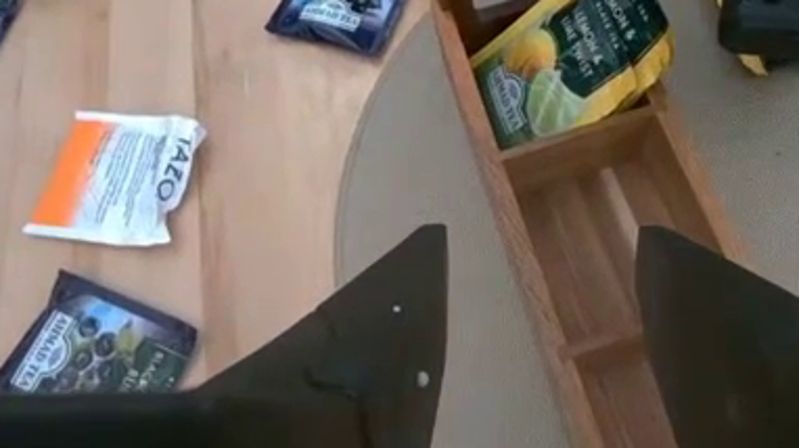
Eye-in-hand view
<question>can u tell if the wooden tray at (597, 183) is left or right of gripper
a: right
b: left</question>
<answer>a</answer>
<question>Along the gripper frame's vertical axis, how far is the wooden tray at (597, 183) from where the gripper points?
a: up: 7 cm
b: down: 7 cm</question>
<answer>b</answer>
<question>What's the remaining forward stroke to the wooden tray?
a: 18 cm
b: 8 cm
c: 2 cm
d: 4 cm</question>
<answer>a</answer>
